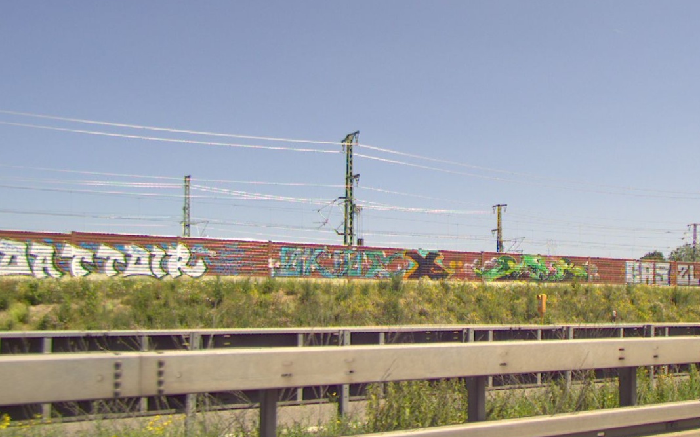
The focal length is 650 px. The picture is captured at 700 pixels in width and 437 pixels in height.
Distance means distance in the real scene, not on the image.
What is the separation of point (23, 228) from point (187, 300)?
27.7 feet

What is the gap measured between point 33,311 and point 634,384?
28952 millimetres

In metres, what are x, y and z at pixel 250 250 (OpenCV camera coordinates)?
(-5.58, 1.85, 38.23)

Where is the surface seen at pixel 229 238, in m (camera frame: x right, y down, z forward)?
(-6.66, 1.17, 37.74)

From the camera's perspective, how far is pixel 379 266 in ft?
136

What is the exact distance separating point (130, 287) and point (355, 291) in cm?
1177

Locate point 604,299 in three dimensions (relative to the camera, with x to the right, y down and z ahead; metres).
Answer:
(17.47, 5.23, 42.35)

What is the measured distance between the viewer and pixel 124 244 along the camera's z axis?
35705 millimetres

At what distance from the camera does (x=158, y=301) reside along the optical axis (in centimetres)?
3238

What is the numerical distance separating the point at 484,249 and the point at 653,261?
56.5 ft

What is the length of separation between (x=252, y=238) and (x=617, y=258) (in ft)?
95.7

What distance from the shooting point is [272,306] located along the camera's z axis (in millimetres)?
33675

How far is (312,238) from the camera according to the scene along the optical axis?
39784 millimetres

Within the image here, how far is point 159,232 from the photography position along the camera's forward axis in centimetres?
3639

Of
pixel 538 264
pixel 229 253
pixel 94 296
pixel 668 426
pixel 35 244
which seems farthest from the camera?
pixel 538 264

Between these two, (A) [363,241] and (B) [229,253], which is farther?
(A) [363,241]

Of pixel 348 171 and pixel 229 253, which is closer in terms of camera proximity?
pixel 229 253

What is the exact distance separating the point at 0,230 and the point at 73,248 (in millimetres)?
3147

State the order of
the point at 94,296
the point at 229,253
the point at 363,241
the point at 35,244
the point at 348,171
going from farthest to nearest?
the point at 348,171 → the point at 363,241 → the point at 229,253 → the point at 35,244 → the point at 94,296

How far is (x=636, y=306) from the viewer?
42.8 metres

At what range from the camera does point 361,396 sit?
4768 millimetres

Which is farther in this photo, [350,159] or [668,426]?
[350,159]

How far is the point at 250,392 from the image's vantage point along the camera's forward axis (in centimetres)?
326
